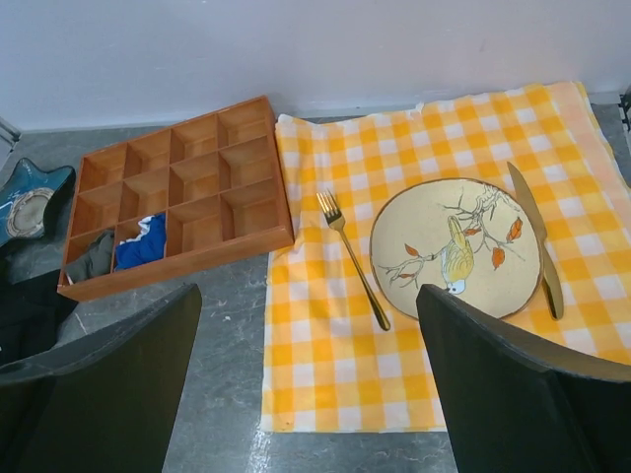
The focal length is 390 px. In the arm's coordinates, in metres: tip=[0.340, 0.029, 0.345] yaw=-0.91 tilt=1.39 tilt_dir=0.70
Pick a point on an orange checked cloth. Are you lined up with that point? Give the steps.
Orange checked cloth: pixel (340, 374)
Going straight down, the gripper lands at: (381, 396)
Offset right in the picture ≈ -0.045 m
Offset up in the picture ≈ 0.026 m
Picture right, in the arm's axes = (cos(yaw), sin(yaw)) = (cos(-0.91), sin(-0.91)) = (0.614, -0.790)
Picture up, in the arm's axes = (-sin(yaw), cos(yaw)) = (0.790, 0.614)
Move = offset right · picture right + offset up · picture up = -0.045 · (0.614, -0.790) + 0.026 · (0.790, 0.614) = (-0.007, 0.052) m
Target = tip + move = (0.340, 0.029) + (-0.007, 0.052) = (0.333, 0.081) m
Distance to move = √((-0.007)² + 0.052²) = 0.052 m
Lined up (within 0.02 m)? 0.052 ≥ 0.02, so no
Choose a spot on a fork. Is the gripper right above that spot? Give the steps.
Fork: pixel (336, 221)
Going straight down, the gripper lands at: (381, 396)
Offset right in the picture ≈ -0.040 m
Offset up in the picture ≈ 0.230 m
Picture right, in the arm's axes = (cos(yaw), sin(yaw)) = (cos(-0.91), sin(-0.91)) = (0.614, -0.790)
Picture up, in the arm's axes = (-sin(yaw), cos(yaw)) = (0.790, 0.614)
Move = offset right · picture right + offset up · picture up = -0.040 · (0.614, -0.790) + 0.230 · (0.790, 0.614) = (0.157, 0.173) m
Target = tip + move = (0.340, 0.029) + (0.157, 0.173) = (0.497, 0.202) m
Distance to move = √(0.157² + 0.173²) = 0.234 m
Lined up (within 0.02 m)? 0.234 ≥ 0.02, so no
